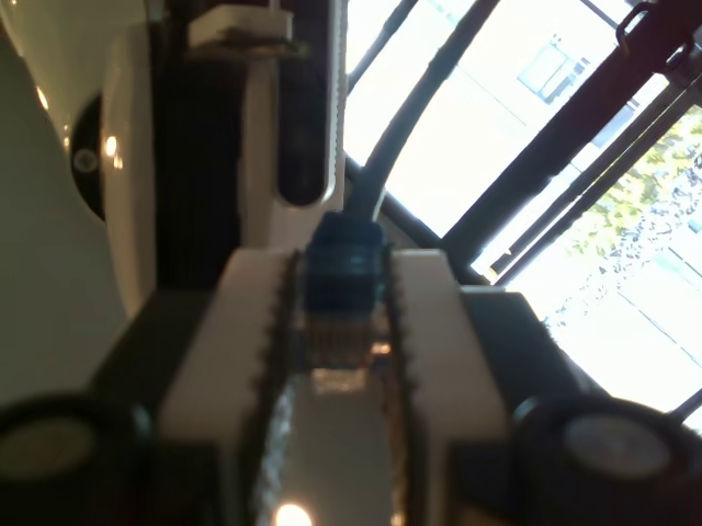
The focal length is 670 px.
the surface at (67, 244) compared to the surface at (412, 184), nearer:
the surface at (67, 244)
camera-to-surface at (459, 169) distance:
9.0 ft
the surface at (574, 244) z-depth:
9.1 ft
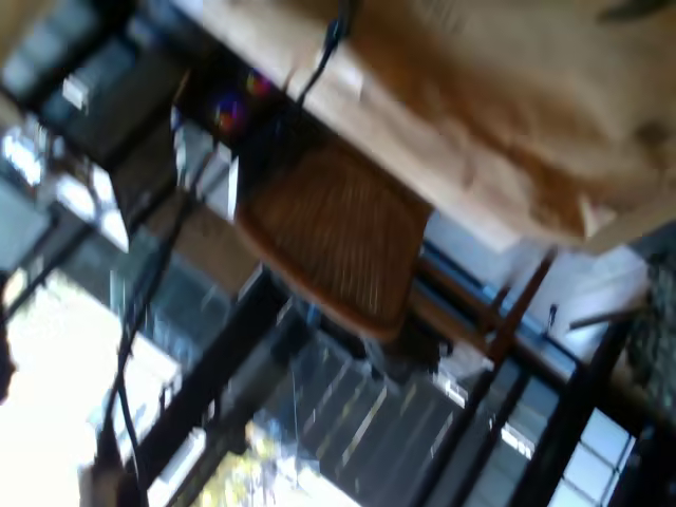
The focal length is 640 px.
the surface at (532, 271) compared to the surface at (198, 388), nearer:
the surface at (532, 271)
camera-to-surface at (173, 296) distance:
9.7 ft
the surface at (181, 23) z-depth:
7.9 ft
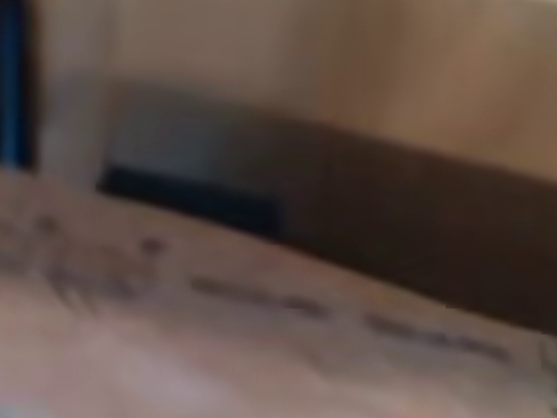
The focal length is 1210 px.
the surface at (185, 303) compared to the surface at (54, 108), nearer:
the surface at (185, 303)
camera-to-surface at (554, 331) distance:
1.0 ft
the surface at (239, 194) z-depth:
1.0 ft
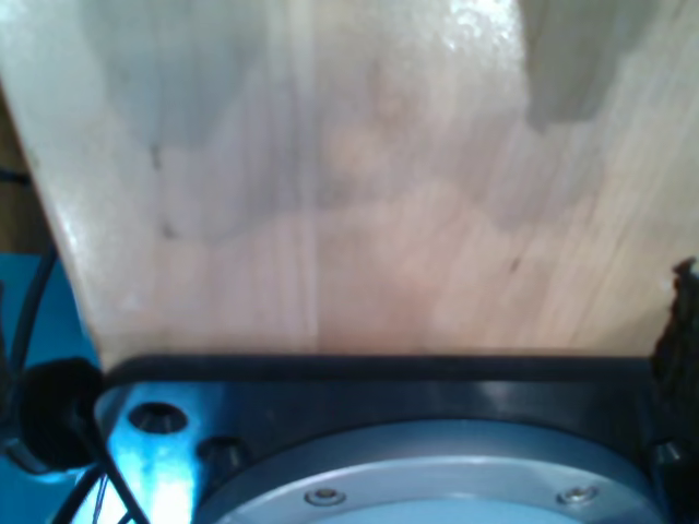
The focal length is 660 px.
the surface at (498, 134) compared to the surface at (607, 412), nearer:
the surface at (498, 134)
camera-to-surface at (604, 188) distance:
0.4 ft
the surface at (284, 200) z-depth:
0.4 ft
